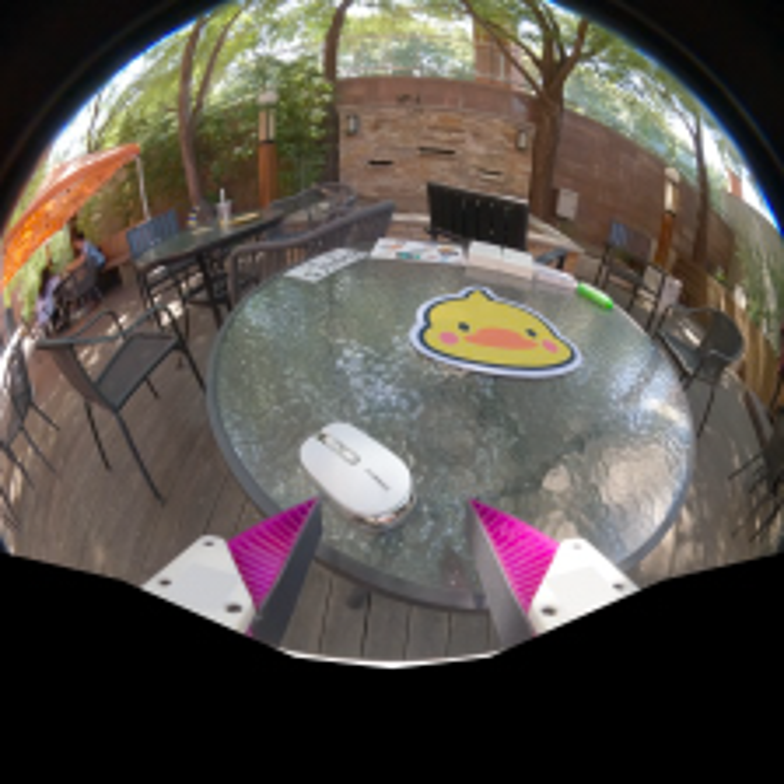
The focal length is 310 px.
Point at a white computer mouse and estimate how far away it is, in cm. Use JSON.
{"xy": [372, 488], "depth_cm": 21.2}
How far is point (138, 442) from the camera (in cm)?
106.9
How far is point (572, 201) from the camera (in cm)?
319.5
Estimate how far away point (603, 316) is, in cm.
49.7
